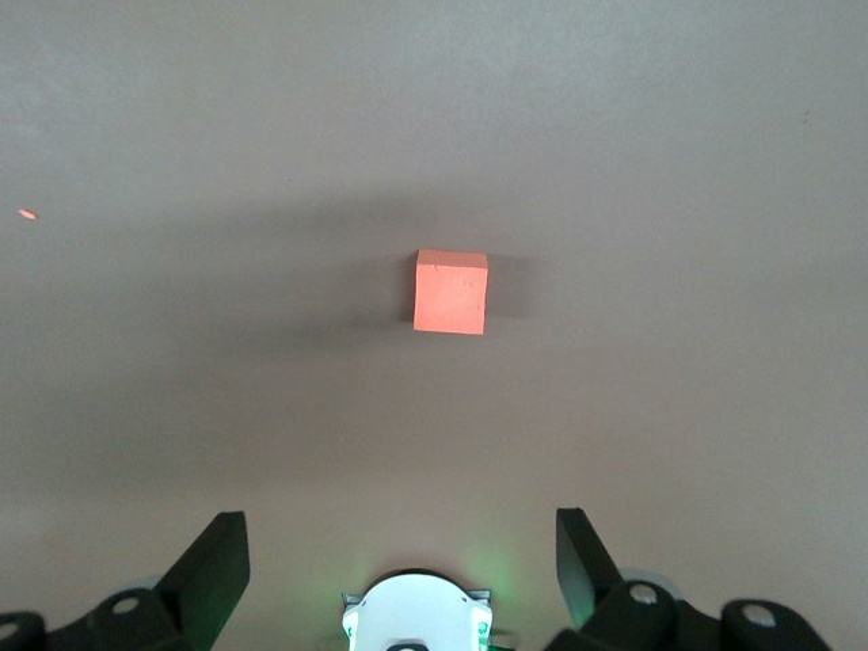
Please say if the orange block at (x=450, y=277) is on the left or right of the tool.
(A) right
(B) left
(A) right
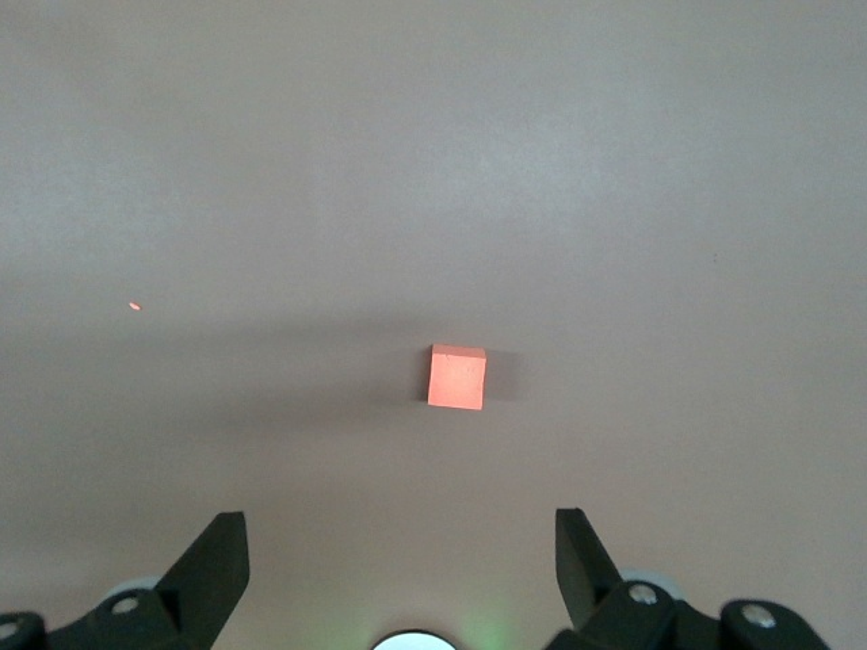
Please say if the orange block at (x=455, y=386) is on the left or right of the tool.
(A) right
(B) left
(A) right
